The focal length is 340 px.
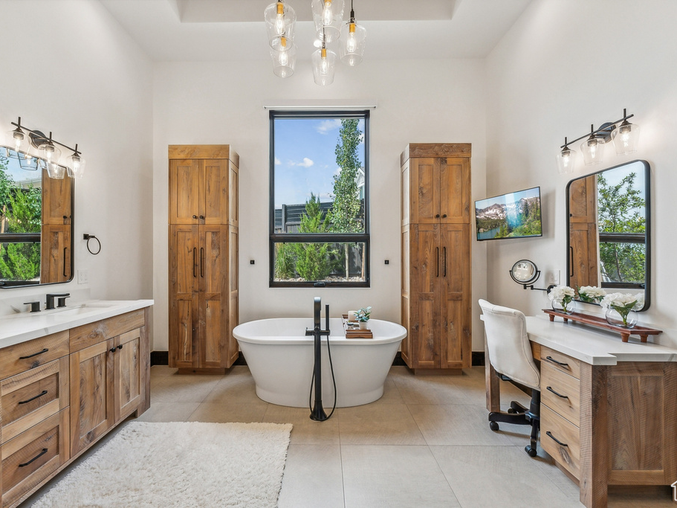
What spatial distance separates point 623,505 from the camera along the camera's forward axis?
176cm

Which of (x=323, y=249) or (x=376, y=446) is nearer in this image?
(x=376, y=446)

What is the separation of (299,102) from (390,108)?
1.04 metres

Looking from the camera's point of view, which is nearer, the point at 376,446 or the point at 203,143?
the point at 376,446

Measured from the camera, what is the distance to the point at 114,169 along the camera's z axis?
314cm

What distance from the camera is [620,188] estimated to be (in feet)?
7.28

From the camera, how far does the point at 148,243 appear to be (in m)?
3.76

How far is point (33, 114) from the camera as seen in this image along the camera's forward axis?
87.8 inches

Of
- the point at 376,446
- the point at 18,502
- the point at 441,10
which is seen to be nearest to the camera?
the point at 18,502

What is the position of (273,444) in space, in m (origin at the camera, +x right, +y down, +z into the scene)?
(-0.43, 1.24, 2.22)

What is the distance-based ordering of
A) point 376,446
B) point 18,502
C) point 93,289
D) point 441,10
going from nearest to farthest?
point 18,502 < point 376,446 < point 93,289 < point 441,10

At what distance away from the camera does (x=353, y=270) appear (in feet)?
13.2

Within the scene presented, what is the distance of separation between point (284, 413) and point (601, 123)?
10.1 ft

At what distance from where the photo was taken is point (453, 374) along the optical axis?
3.63 m

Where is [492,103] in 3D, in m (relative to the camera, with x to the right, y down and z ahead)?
(1.69, -1.67, 3.88)

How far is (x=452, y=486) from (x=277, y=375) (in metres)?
1.47

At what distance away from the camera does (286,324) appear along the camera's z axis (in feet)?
12.0

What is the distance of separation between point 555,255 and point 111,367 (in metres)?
3.39

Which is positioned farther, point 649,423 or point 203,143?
point 203,143

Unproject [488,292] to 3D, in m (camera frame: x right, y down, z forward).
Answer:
(1.68, 0.43, 3.94)

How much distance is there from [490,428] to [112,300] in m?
3.12

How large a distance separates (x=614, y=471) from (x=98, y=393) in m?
2.85

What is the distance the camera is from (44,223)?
231 centimetres
